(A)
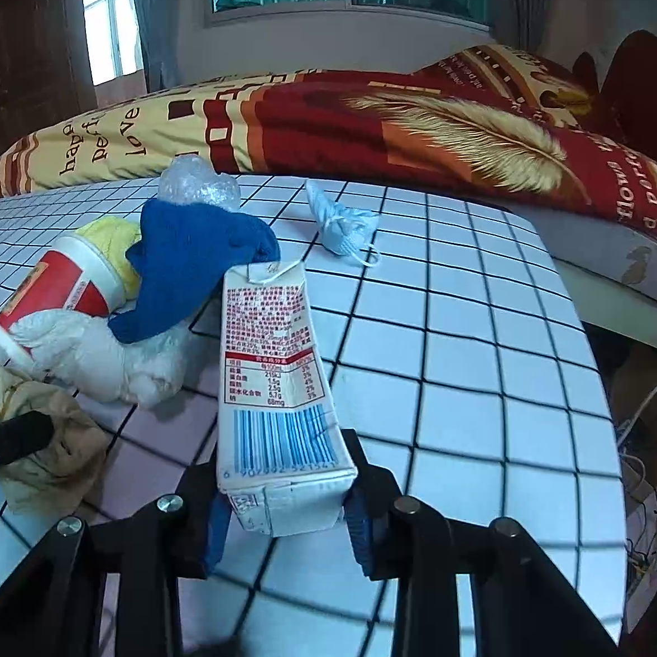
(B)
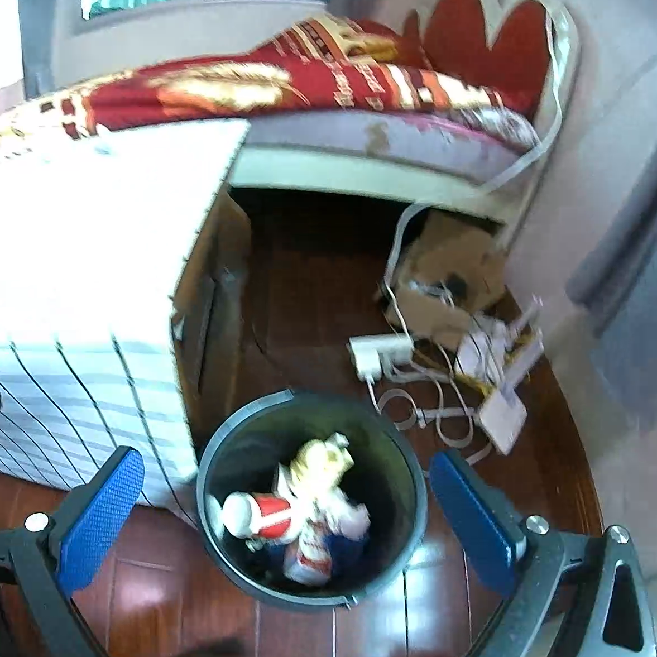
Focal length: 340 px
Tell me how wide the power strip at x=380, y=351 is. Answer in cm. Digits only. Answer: 9.1
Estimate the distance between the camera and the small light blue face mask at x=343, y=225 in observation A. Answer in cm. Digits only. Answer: 22.2
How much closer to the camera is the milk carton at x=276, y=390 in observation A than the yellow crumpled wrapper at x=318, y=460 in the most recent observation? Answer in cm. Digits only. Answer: 31.8
